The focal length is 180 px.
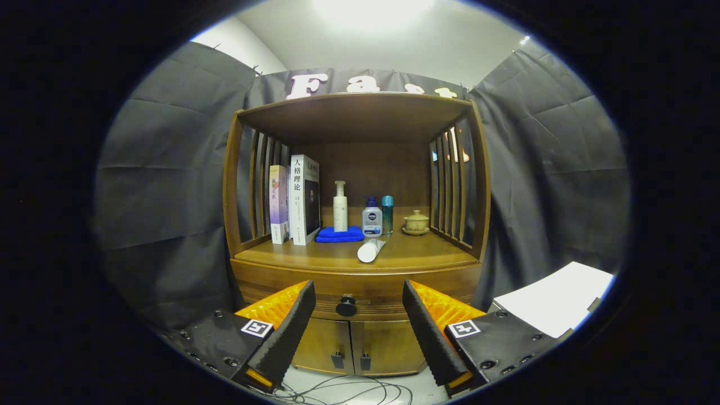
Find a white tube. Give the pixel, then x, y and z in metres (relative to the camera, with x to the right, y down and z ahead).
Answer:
(369, 250), at (0.010, 0.088, 0.345)

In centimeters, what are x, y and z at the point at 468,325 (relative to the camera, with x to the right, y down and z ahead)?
(5.0, 6.5, 6.1)

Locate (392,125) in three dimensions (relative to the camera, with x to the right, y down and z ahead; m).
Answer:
(0.083, -0.281, 0.480)

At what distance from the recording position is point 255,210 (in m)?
0.430

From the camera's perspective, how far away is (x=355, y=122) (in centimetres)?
45.6

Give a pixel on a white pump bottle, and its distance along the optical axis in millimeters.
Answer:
(341, 206), 561 millimeters

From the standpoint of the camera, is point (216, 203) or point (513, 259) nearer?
point (216, 203)

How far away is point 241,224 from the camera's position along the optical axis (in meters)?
0.802

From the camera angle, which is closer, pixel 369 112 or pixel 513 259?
pixel 369 112

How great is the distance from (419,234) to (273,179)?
0.478 m

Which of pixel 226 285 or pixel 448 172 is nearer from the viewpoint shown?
pixel 448 172

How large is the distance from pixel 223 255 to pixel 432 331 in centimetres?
97.2

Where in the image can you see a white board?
(554, 297)

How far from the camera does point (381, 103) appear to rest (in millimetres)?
347

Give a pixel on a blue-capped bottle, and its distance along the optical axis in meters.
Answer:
(372, 216), 0.549 meters

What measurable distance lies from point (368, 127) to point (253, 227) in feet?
1.503

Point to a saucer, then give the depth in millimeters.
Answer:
(415,232), 559 millimeters

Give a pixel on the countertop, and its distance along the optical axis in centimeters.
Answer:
(315,255), 38.4 centimeters

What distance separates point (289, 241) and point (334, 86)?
51.43 inches

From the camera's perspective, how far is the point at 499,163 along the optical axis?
0.977 metres

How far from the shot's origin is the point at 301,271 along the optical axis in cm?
30.9

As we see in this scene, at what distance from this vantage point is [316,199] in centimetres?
57.9

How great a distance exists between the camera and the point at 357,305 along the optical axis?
300 mm
